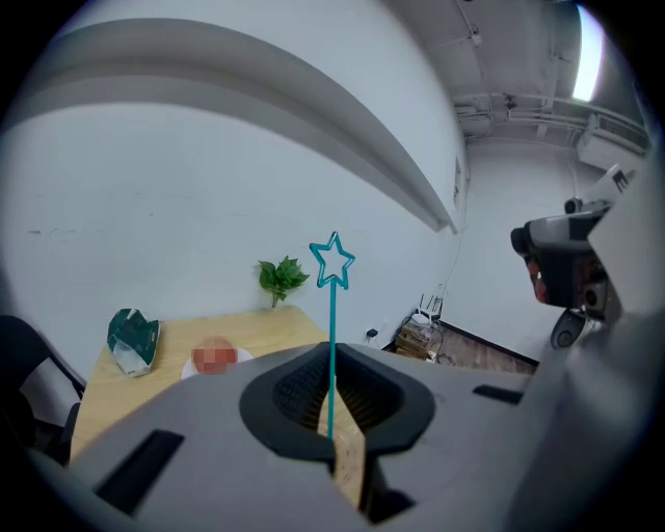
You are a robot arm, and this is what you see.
[request] depth of the spot at pixel (241,297)
Report lengths in inches. Answer in a sentence.
[reply] From the viewpoint of this photo, the spot at pixel (241,297) is 18.7 inches away.
[request] Measure how much further back the spot at pixel (454,209) is relative to the spot at pixel (429,379). Report lengths in inches. Answer in a sentence.
[reply] From the camera, the spot at pixel (454,209) is more distant than the spot at pixel (429,379) by 57.6 inches.
[request] please estimate depth for the spot at pixel (471,190)
Report lengths in inches. Answer in a sentence.
[reply] Judging by eye, the spot at pixel (471,190) is 73.7 inches from the camera.
